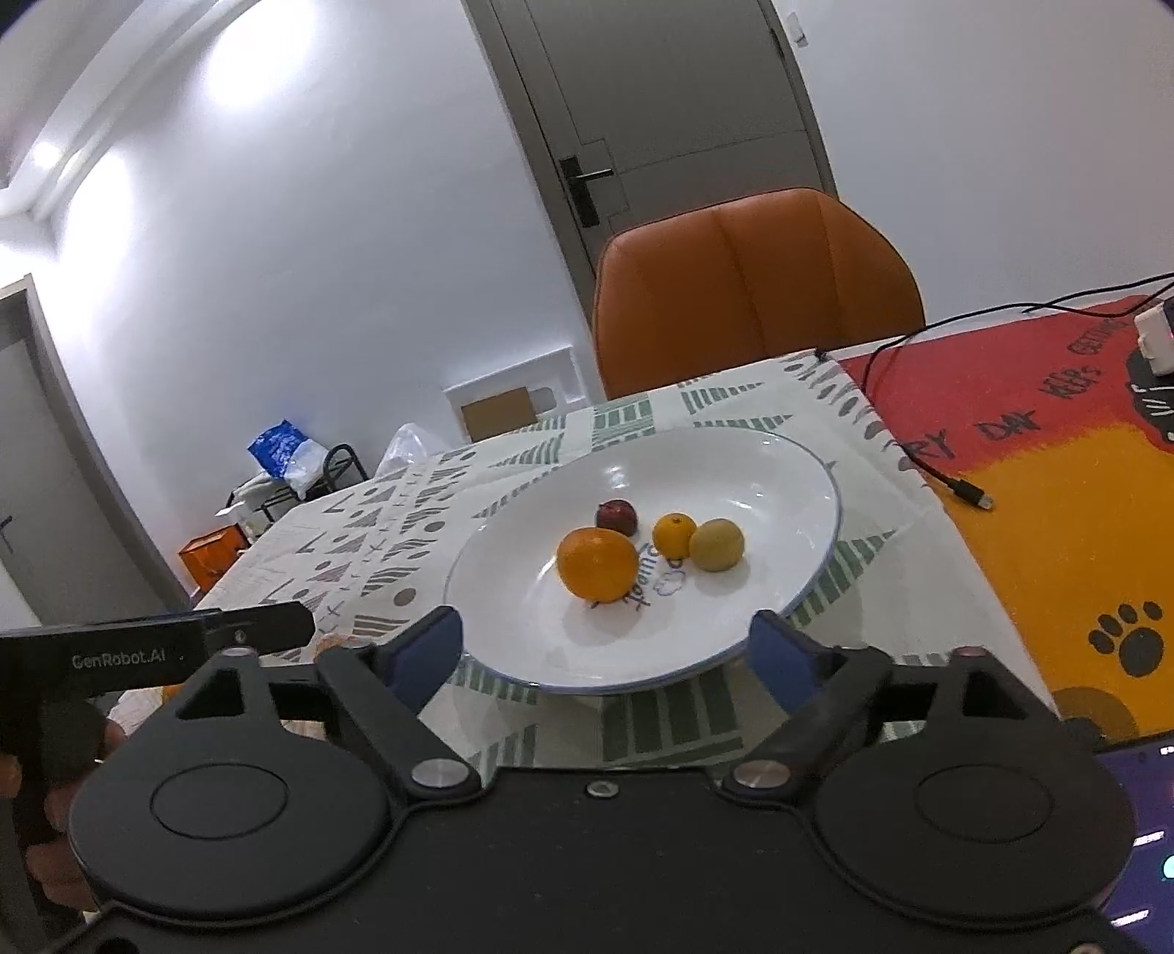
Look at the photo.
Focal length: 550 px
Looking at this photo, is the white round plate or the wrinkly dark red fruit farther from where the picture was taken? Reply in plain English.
In terms of distance to the camera, between the white round plate and the wrinkly dark red fruit the larger belongs to the wrinkly dark red fruit.
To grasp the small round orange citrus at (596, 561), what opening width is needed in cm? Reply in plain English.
To grasp the small round orange citrus at (596, 561), the gripper must open about 4.2 cm.
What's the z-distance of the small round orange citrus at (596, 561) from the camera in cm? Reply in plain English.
The distance from the camera to the small round orange citrus at (596, 561) is 27.2 cm.
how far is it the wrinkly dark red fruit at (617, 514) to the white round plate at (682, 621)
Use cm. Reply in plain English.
The vector from the wrinkly dark red fruit at (617, 514) to the white round plate at (682, 621) has a length of 9.0 cm.
